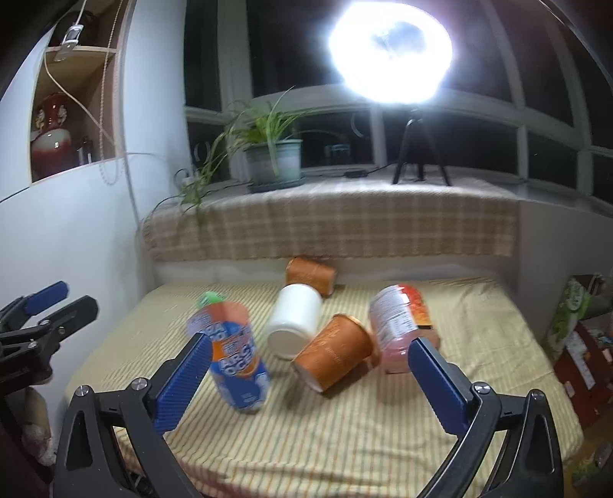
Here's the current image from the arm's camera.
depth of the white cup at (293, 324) 30 cm.
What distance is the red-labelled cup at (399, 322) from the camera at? 26 cm.
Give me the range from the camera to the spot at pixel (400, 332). 24 cm.
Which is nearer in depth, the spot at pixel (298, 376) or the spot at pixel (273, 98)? The spot at pixel (298, 376).
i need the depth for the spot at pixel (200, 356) 9 cm.
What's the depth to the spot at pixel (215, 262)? 55 cm.
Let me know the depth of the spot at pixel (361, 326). 27 cm.
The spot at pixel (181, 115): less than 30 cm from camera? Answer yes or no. No.
